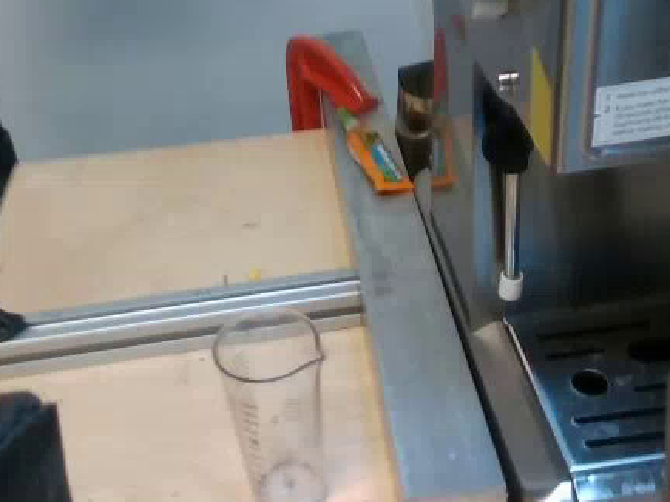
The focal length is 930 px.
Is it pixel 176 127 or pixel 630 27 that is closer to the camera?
pixel 630 27

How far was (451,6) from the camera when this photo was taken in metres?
0.509

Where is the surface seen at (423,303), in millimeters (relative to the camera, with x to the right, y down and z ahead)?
(54, 32, 567)

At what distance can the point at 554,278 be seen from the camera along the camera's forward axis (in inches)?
20.88

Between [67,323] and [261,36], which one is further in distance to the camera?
[261,36]

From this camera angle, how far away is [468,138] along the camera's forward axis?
0.500m

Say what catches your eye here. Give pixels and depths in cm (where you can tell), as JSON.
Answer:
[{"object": "measuring glass", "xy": [274, 414]}, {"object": "metal bar", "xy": [412, 352], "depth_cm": 53.3}, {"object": "table", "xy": [150, 230], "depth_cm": 74.1}]

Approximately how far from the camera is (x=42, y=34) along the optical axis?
4.379 feet

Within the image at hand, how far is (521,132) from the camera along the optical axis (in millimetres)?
452

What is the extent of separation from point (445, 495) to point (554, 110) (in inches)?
8.08

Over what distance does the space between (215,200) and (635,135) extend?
0.471m

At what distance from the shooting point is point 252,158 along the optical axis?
814 mm

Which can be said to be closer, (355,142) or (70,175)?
(355,142)

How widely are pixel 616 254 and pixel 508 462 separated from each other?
13.8 cm

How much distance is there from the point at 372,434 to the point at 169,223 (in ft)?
0.916

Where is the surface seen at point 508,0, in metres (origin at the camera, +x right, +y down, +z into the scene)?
(0.071, -0.103, 0.382)

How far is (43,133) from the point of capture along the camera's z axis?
55.89 inches

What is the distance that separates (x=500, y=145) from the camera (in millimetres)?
466
